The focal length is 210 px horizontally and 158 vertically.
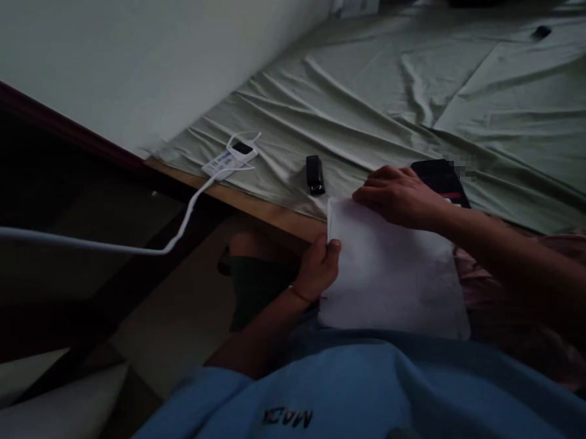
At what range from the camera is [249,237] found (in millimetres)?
574

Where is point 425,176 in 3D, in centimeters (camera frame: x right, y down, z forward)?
(28.1, -12.0, 40.8)

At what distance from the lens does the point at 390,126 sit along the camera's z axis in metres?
0.493

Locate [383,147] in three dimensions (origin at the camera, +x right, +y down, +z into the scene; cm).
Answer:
(21.9, -23.1, 47.6)

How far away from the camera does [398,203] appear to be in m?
0.249

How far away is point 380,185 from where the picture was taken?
280 mm

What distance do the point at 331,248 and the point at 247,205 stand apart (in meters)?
0.263

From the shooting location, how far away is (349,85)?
601mm

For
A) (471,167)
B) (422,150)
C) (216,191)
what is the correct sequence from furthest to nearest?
(216,191), (422,150), (471,167)

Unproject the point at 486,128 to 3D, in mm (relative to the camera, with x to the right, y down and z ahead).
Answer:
(439, -274, 421)

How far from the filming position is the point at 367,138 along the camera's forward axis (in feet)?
1.637

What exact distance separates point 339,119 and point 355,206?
0.394 m

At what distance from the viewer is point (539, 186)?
13.42 inches

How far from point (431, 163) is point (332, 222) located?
11.92 inches

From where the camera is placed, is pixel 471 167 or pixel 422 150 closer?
pixel 471 167

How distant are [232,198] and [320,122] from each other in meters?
0.359

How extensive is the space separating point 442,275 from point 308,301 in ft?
0.734

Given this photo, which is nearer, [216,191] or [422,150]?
[422,150]

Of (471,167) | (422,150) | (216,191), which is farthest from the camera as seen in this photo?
(216,191)

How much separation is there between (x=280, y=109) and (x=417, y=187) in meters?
0.561

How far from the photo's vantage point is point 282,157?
538mm

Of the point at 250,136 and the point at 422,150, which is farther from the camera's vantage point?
the point at 250,136

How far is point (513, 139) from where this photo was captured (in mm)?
393
